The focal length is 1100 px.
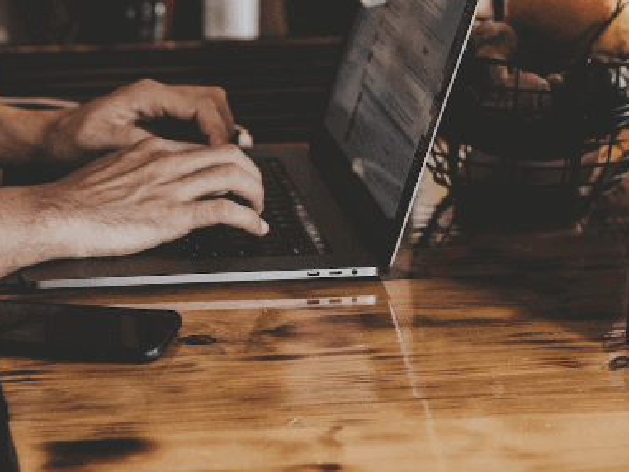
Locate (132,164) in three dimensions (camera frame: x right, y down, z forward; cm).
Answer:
(-16, -6, 95)

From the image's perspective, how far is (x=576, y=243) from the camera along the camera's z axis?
0.98 m

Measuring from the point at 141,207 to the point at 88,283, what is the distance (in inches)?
3.4

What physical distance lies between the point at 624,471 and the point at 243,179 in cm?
40

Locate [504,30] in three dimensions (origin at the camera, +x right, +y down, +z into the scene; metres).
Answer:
(0.17, -0.18, 0.99)

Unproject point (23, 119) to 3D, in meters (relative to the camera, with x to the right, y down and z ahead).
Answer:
(-0.30, -0.12, 1.13)

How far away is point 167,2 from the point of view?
167 cm

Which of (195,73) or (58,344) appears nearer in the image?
(58,344)

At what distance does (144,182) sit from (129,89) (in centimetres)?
21

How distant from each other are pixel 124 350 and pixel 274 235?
236mm

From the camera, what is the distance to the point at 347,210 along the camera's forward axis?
0.99 metres

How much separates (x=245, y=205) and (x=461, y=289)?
22 centimetres

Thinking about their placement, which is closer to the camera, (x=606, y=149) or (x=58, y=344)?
(x=58, y=344)

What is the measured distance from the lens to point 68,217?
88 centimetres

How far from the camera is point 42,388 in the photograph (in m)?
0.72

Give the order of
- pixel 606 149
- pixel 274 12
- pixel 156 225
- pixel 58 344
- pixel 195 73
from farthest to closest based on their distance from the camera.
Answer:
1. pixel 274 12
2. pixel 195 73
3. pixel 606 149
4. pixel 156 225
5. pixel 58 344

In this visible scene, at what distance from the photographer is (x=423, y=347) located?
799mm

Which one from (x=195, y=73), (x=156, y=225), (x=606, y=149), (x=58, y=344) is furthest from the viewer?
(x=195, y=73)

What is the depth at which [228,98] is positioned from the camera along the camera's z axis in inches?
52.2

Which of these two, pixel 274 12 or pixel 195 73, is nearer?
pixel 195 73

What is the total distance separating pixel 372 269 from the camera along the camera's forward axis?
2.94 ft

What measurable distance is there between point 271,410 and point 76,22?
100 centimetres

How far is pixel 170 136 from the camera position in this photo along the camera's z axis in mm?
1162
